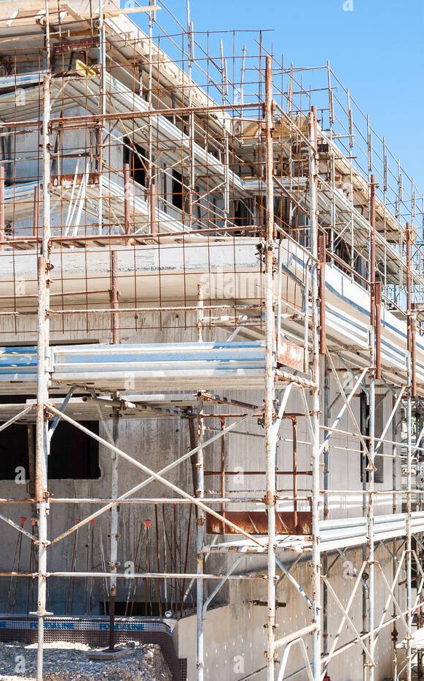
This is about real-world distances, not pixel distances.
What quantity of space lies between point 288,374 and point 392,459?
48.0ft

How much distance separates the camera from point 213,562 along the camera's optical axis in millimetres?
17432

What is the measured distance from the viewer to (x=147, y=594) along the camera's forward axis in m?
17.8

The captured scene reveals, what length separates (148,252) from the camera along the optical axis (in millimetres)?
16744

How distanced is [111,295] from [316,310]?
328 centimetres

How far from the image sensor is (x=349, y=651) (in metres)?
23.5

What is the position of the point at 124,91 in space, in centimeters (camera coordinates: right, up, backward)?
(-195, 555, -2417)

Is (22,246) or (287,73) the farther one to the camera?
(287,73)

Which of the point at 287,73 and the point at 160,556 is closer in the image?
the point at 160,556

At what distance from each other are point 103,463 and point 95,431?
582mm

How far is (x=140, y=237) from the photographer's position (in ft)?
48.4

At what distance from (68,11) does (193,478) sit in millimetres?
12502

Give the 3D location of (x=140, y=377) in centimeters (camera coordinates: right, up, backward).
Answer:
(-86, -45, -1329)

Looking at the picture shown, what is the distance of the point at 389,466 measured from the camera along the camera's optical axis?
2780 cm

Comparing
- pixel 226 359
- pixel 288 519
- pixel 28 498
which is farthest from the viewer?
pixel 28 498

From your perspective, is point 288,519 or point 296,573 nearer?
point 288,519

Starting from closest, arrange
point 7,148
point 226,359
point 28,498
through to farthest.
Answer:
point 226,359 < point 28,498 < point 7,148

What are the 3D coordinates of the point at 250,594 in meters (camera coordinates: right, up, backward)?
(0.63, -4.15, -17.82)

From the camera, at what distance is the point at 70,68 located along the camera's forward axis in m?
25.7

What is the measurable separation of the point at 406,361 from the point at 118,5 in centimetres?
1118

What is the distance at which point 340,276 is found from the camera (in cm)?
1730

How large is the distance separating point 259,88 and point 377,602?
41.5 ft

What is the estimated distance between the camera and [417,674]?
80.5ft
